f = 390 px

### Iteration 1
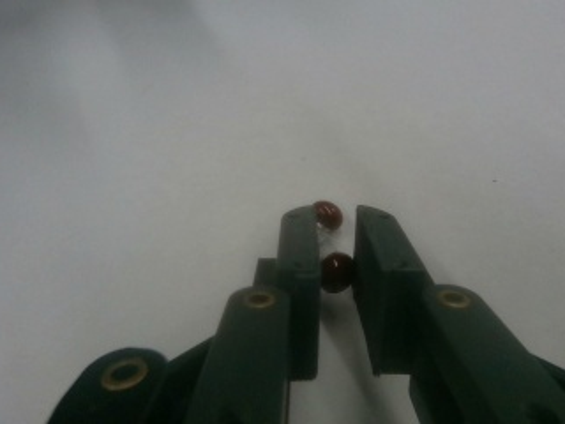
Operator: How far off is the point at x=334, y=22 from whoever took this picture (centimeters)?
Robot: Maybe 19.4 cm.
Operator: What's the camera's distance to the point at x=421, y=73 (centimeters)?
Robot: The depth is 16.7 cm.
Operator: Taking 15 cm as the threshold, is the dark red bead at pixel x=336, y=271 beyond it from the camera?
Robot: No

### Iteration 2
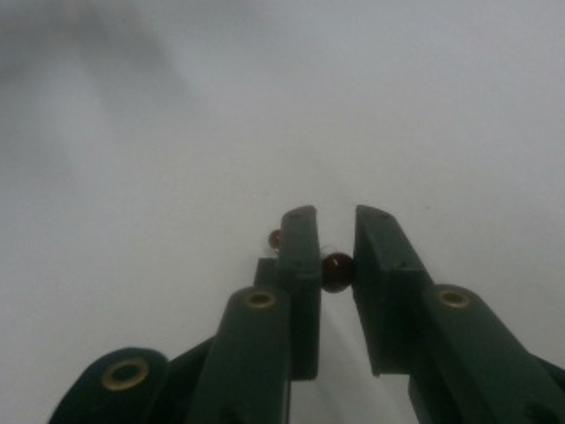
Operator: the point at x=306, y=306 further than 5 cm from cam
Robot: Yes
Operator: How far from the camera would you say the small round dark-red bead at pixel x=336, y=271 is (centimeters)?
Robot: Depth: 9.2 cm.
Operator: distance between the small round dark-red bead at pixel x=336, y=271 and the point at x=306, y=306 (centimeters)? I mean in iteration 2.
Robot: The distance is about 2.3 cm.
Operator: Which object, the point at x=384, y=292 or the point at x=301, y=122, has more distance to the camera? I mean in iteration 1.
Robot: The point at x=301, y=122 is the more distant one.

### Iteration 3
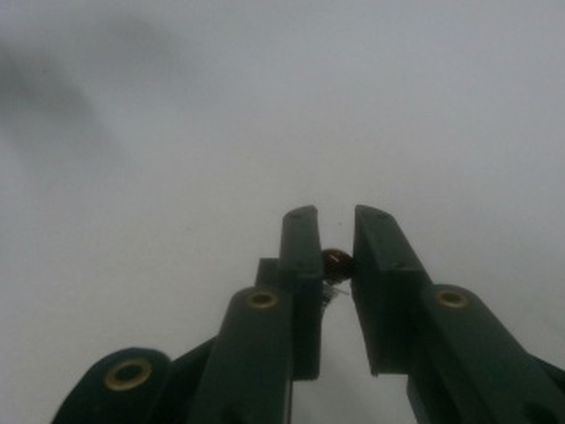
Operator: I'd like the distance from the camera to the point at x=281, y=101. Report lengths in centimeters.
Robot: About 23.4 cm from the camera.
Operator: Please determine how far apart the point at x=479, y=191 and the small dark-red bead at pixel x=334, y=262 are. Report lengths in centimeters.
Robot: Straight line: 11.5 cm.
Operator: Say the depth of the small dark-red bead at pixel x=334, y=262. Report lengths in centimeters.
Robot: Maybe 9.8 cm.
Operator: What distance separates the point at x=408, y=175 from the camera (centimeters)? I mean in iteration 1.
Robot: It's about 13.7 cm away.

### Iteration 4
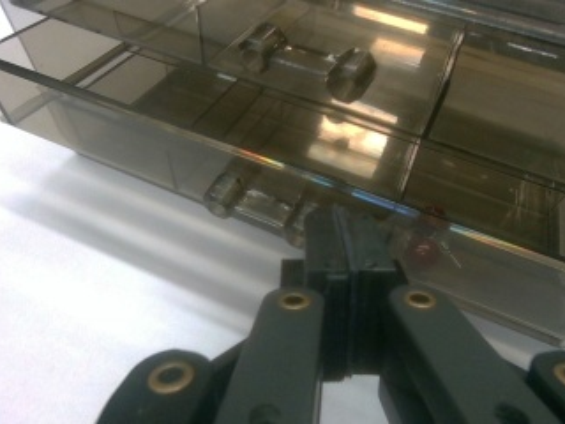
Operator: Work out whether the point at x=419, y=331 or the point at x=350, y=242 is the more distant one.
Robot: The more distant is the point at x=350, y=242.
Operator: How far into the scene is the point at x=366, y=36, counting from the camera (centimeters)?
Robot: It's roughly 9.4 cm from the lens.
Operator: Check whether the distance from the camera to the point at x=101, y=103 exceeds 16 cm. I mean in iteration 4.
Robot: No
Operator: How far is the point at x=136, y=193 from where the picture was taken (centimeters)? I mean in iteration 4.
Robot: That's 18.2 cm.
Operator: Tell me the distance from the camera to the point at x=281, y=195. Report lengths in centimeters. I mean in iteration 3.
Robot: 18.6 cm, roughly.
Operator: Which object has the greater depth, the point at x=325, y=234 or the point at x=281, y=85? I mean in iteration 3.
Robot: It would be the point at x=281, y=85.
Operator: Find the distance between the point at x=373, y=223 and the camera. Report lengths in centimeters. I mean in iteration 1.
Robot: It's 8.6 cm away.
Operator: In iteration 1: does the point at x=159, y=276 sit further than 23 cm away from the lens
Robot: No
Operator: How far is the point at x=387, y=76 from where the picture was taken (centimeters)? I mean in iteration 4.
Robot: Approximately 9.9 cm.
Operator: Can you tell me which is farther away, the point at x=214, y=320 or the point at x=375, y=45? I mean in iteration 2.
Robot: The point at x=375, y=45, I'd say.
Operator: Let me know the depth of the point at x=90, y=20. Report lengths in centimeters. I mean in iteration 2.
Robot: That's 27.4 cm.
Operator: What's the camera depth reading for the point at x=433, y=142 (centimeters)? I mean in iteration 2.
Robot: Roughly 18.1 cm.
